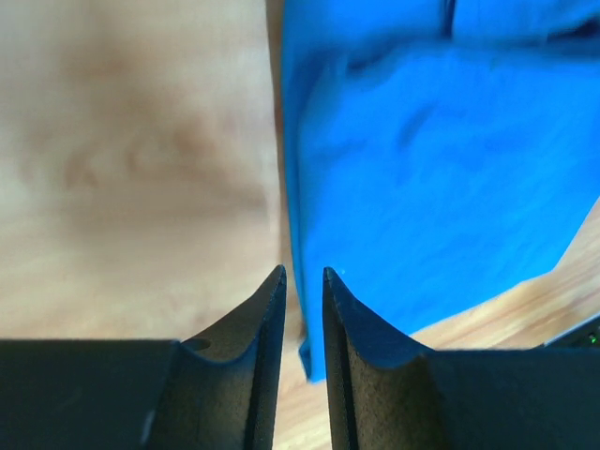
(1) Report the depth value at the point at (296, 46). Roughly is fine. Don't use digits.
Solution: Twelve centimetres.
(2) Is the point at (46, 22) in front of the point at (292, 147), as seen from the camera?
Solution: Yes.
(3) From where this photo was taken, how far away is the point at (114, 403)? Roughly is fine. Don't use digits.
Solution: Three centimetres.
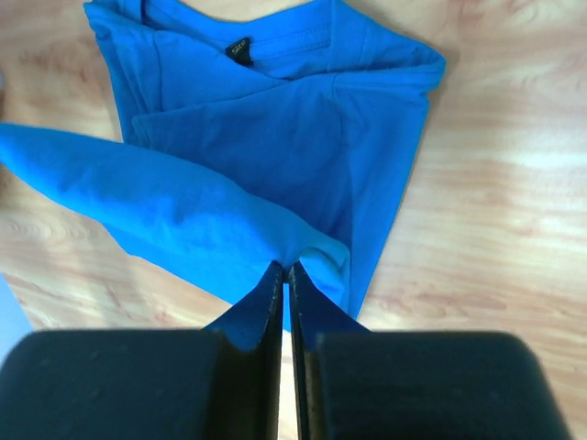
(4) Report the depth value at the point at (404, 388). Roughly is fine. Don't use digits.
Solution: Three centimetres.
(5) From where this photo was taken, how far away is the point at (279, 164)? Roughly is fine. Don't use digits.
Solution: Twenty-five centimetres.
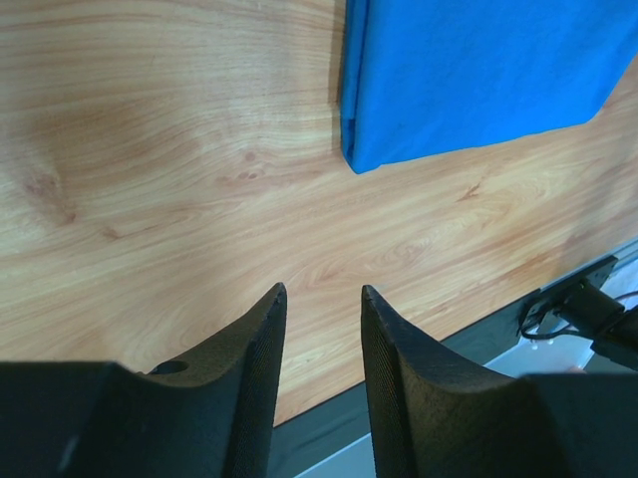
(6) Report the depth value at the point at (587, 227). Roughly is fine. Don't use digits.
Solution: Forty-eight centimetres.
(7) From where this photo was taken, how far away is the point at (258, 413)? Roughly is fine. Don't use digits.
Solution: Nine centimetres.
